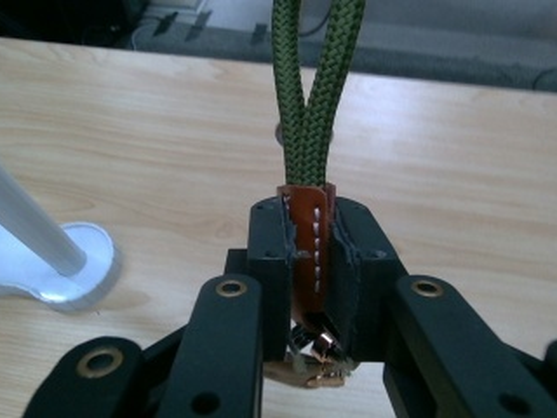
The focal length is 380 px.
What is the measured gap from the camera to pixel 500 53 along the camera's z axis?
4.754 feet

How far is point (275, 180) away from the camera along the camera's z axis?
299 mm

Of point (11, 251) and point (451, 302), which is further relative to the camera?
point (11, 251)

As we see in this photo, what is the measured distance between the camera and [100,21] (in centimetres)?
136.7

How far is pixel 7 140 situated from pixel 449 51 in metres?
1.546

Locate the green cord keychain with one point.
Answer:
[307, 150]

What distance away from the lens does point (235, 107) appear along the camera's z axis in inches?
13.51

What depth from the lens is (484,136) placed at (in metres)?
0.321

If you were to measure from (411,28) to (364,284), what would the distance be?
1.719 m

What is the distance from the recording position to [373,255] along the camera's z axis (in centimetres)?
7.9

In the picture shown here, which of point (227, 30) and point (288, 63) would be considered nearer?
point (288, 63)

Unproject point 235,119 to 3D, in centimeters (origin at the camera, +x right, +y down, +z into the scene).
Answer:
(-3.8, -7.9, 33.5)

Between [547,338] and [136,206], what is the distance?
290mm

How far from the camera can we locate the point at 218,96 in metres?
0.351

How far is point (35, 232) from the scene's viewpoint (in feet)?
0.666

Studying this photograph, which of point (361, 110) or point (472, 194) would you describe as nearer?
point (472, 194)

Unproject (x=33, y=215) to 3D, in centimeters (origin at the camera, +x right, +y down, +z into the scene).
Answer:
(-12.9, 0.3, 19.7)

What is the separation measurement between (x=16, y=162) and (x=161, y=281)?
0.172 m
